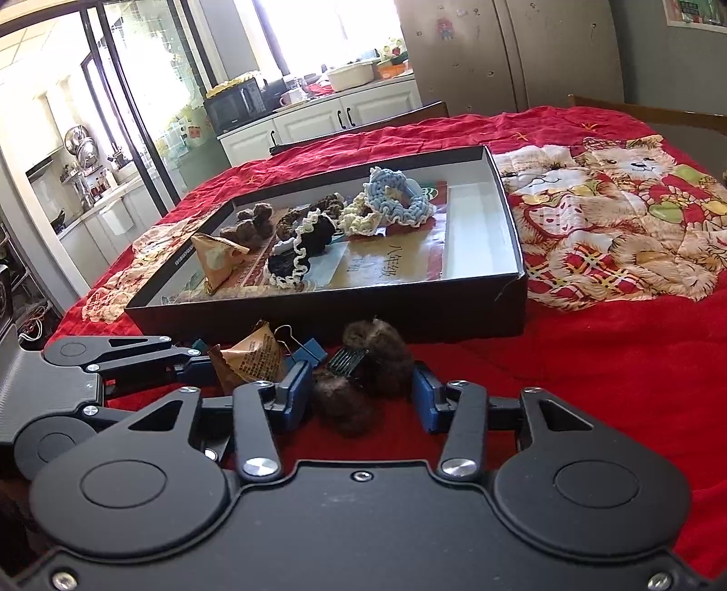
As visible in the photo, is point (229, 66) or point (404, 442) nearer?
point (404, 442)

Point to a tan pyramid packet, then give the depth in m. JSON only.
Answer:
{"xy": [218, 259], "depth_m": 0.290}

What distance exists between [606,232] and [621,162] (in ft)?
0.507

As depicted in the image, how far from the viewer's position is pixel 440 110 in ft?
2.110

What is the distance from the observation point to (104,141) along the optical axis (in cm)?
270.1

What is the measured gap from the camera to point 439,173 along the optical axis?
32.6 cm

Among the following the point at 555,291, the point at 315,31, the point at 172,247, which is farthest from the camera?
the point at 315,31

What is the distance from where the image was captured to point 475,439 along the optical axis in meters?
0.065

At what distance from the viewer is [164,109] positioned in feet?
5.543

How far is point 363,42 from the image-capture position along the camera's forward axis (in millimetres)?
1751

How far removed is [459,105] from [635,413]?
1371 mm

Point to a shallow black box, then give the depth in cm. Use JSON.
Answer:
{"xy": [409, 300], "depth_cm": 16.5}

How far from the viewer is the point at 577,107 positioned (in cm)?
44.4

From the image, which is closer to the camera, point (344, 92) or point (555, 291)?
point (555, 291)

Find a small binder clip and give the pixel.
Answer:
(291,341)

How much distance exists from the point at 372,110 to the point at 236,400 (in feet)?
5.985

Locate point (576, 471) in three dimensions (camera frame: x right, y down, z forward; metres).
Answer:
(0.041, 0.035, 0.047)

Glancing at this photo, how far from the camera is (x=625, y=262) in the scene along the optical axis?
177 millimetres

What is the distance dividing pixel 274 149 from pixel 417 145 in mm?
471

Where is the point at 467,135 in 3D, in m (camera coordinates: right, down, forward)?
(0.163, -0.233, 0.468)
